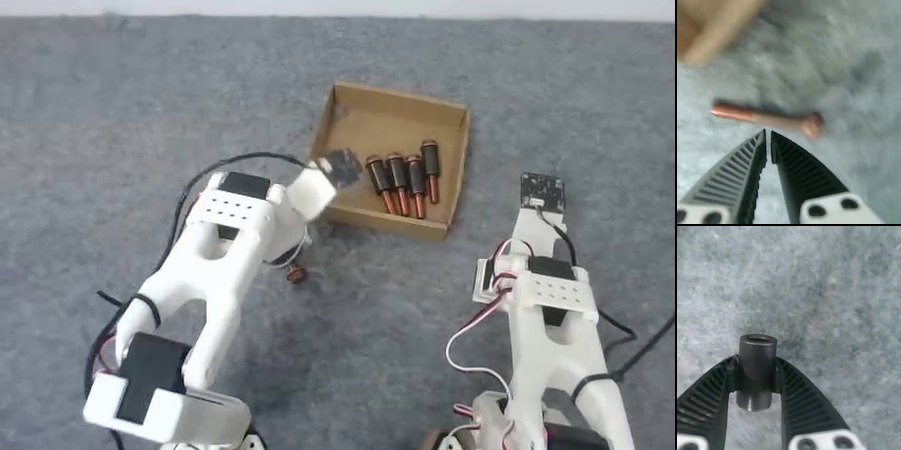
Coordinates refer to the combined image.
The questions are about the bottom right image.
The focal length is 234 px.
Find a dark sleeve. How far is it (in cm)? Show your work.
Position in the image: (756, 375)
Endpoints: (755, 411), (758, 334)
Apparent size = √((758 − 755)² + (411 − 334)²) = 77 px
Physical size ≈ 3.8 cm
Depth = focal length × physical size / apparent size = 234 × 3.8 / 77 = 11.5 cm
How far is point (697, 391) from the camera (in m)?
0.10
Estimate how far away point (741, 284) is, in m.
0.13
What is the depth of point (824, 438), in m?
0.08
